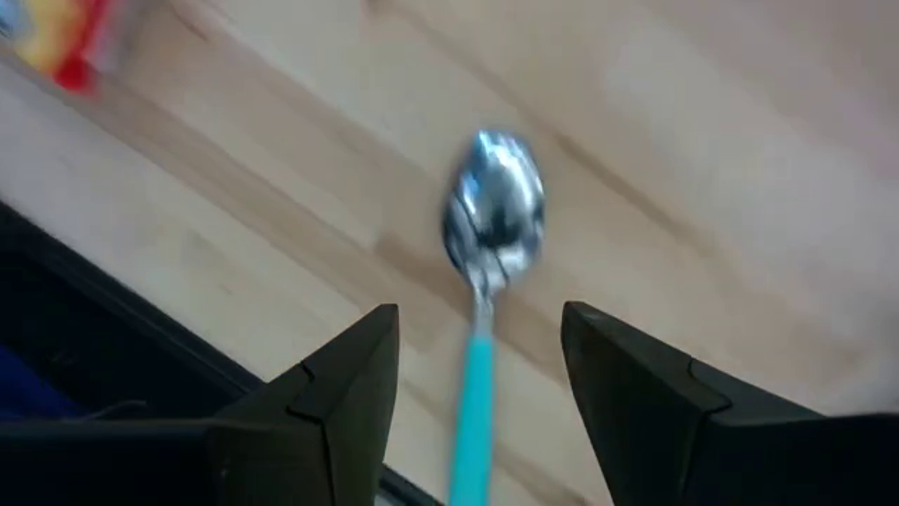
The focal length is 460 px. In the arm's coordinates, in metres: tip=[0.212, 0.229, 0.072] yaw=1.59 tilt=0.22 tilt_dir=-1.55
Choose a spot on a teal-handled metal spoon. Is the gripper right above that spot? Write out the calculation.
Teal-handled metal spoon: pixel (483, 274)
Going straight down, the gripper lands at: (519, 231)
Error right in the image ≈ -0.012 m
Error up in the image ≈ -0.018 m
Image right, in the arm's axes = (cos(yaw), sin(yaw)) = (cos(1.59), sin(1.59)) = (-0.019, 1.000)
Image up, in the arm's axes = (-sin(yaw), cos(yaw)) = (-1.000, -0.019)
Move = error right × image right + error up × image up = -0.012 × (-0.019, 1.000) + (-0.018) × (-1.000, -0.019) = (0.018, -0.012) m
New position = tip + move = (0.212, 0.229) + (0.018, -0.012) = (0.230, 0.217) m
Distance to move = √(0.018² + (-0.012)²) = 0.022 m
Lined up (within 0.02 m)? 0.022 ≥ 0.02, so no
